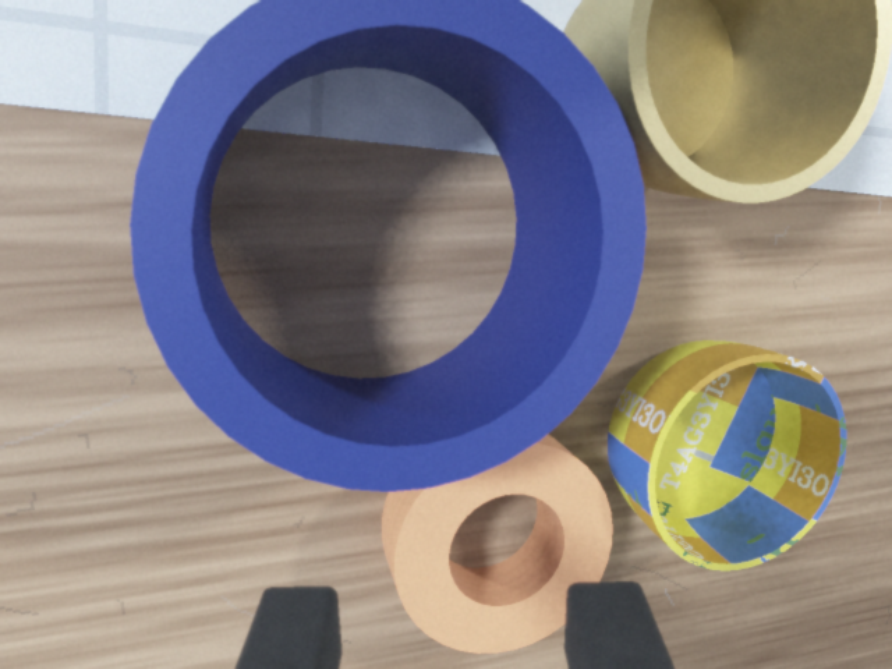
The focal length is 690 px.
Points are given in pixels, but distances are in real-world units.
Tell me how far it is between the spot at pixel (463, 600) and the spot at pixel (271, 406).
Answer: 3.4 in
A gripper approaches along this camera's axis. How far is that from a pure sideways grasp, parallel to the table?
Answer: 70 deg
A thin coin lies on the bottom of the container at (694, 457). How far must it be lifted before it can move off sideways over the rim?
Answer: 0.9 in
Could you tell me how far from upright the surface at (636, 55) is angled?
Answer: 88 deg
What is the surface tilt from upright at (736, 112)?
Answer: 11 deg
